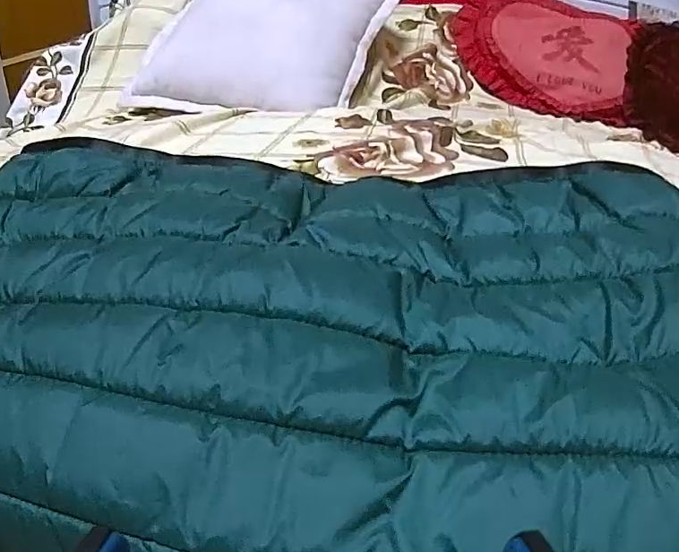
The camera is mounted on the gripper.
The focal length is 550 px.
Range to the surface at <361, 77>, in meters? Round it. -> 0.99
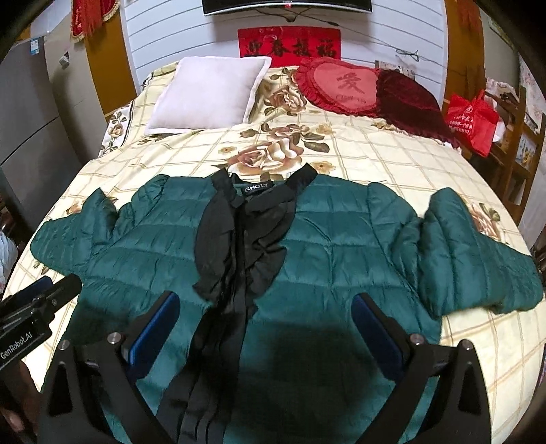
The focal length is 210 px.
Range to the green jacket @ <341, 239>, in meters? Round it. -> 0.23
